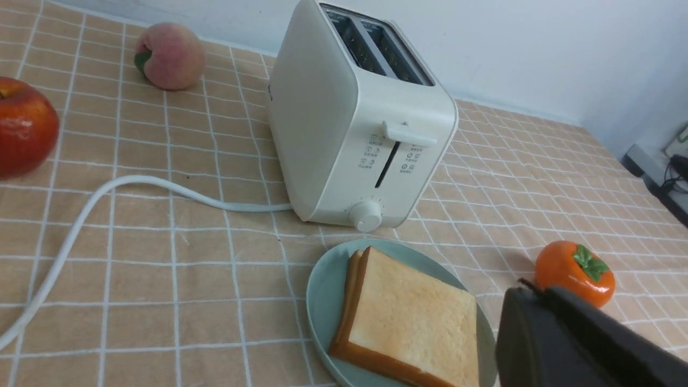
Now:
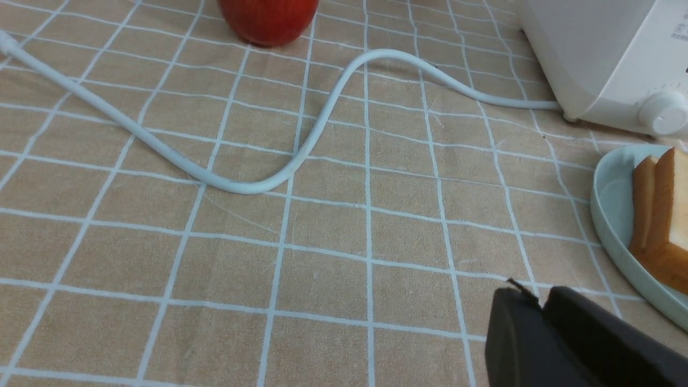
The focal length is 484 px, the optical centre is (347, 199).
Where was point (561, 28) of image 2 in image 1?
[292, 145]
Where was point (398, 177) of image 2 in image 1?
[136, 310]
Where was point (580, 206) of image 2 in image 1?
[301, 304]
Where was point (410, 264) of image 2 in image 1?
out of view
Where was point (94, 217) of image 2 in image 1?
out of view
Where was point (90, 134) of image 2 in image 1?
out of view
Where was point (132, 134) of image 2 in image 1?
out of view
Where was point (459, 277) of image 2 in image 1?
out of view
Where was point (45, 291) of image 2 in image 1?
out of view
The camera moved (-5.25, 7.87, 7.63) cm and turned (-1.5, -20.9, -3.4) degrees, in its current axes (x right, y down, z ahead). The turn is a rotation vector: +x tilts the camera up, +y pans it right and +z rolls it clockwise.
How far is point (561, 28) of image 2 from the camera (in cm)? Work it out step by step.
Same point in image 1: (292, 145)
Lens distortion: small
Corrected for the turn = (292, 145) rotated by (1.5, 20.9, 3.4) degrees = (475, 132)
Shift in y = 132 − 28 = 104 px
Pixels from centre = 132 − 199 = -67 px
Depth = (focal length × move down − pixels from centre × move ahead) / shift = (484 × 7.87 − (-67) × 7.63) / 104 = (3809.08 − (-511.21)) / 104 = 4320.29 / 104 = 41.5 cm
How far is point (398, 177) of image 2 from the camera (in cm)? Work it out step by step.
Same point in image 1: (136, 310)
Lens distortion: small
Corrected for the turn = (136, 310) rotated by (1.5, 20.9, 3.4) degrees = (320, 281)
Shift in y = 281 − 177 = 104 px
Pixels from centre = 281 − 199 = 82 px
Depth = (focal length × move down − pixels from centre × move ahead) / shift = (484 × 7.87 − 82 × 7.63) / 104 = (3809.08 − 625.66) / 104 = 3183.42 / 104 = 30.6 cm
